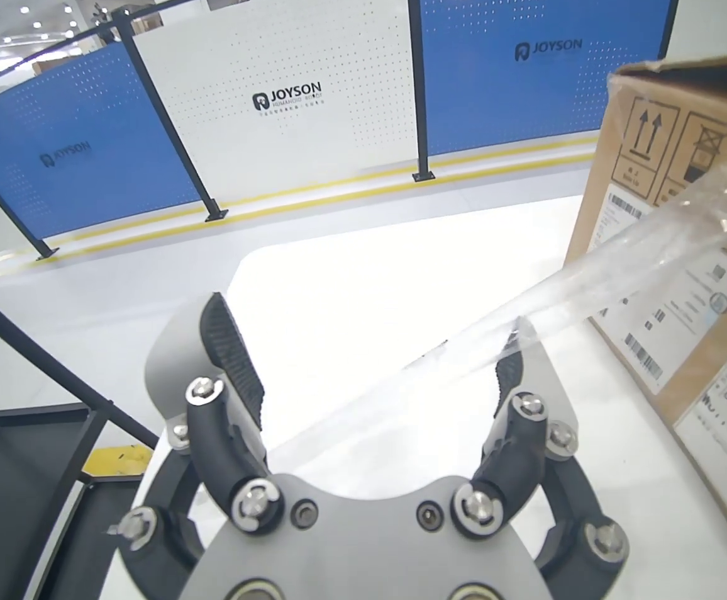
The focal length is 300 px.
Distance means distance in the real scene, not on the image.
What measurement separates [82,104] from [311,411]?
2.39m

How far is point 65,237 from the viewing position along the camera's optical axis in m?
2.10

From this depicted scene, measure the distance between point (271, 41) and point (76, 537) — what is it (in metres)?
2.12

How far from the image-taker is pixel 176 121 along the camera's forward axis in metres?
1.72

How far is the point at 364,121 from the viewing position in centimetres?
178.9

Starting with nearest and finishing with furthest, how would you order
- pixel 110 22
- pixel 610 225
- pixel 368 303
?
pixel 610 225
pixel 368 303
pixel 110 22

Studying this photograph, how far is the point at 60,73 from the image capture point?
1486 mm

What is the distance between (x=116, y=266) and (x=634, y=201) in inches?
91.27

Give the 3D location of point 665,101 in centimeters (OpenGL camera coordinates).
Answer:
(15.0, 9.9, -13.3)

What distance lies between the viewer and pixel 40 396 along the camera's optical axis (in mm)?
1091

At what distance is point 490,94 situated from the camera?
172.4 centimetres

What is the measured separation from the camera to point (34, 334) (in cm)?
138.9

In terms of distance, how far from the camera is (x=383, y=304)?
29.5cm

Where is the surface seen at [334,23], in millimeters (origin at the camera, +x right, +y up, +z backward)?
(-150, 1415, -1484)

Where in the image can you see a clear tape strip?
(617, 267)

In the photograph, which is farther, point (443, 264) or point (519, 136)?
point (519, 136)

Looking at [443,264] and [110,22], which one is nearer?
[443,264]

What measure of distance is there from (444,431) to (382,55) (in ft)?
6.49
